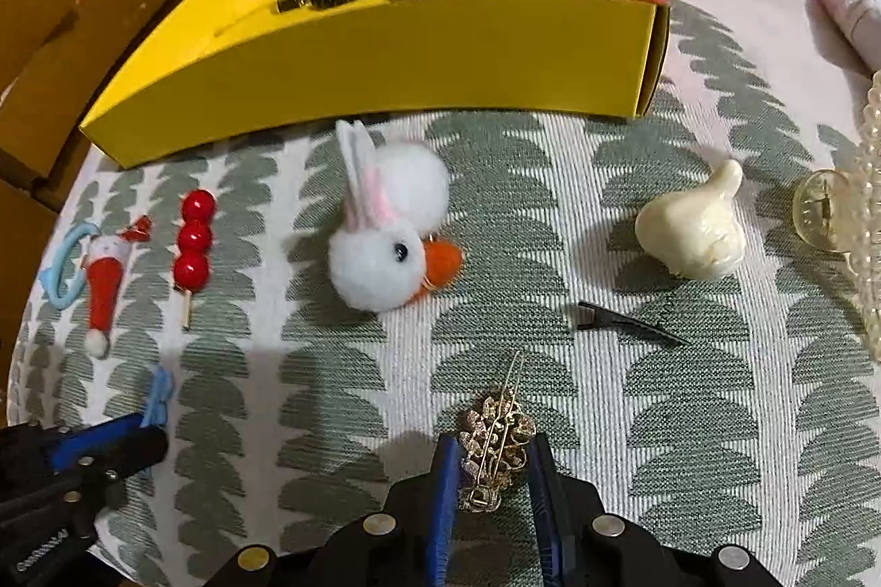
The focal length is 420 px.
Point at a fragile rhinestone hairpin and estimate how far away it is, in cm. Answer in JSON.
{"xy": [495, 434], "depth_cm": 13.1}
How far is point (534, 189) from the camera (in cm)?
14.4
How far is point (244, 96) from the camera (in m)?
0.146
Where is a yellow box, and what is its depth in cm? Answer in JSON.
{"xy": [563, 23], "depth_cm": 10.5}
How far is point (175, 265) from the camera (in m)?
0.152
